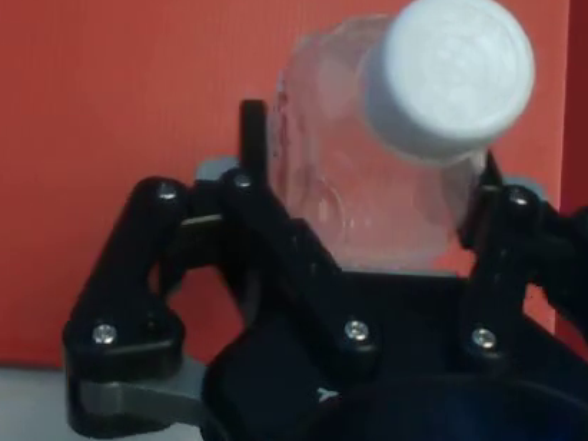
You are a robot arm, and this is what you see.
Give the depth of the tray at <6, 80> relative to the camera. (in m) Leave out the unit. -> 0.374
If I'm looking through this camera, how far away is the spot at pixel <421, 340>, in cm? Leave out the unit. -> 14.0
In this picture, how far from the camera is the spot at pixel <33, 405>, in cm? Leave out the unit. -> 35.8
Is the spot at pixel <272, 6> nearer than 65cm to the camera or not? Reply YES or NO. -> YES
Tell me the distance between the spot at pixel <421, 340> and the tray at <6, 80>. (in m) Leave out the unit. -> 0.286
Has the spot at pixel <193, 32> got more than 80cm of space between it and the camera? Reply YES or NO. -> NO
